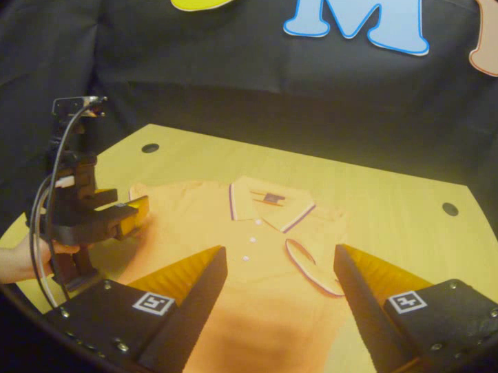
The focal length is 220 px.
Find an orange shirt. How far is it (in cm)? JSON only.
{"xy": [271, 234], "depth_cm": 35.3}
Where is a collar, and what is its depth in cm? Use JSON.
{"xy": [293, 203], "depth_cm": 42.0}
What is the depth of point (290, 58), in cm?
49.1
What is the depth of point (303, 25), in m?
0.440
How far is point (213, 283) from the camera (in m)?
0.109
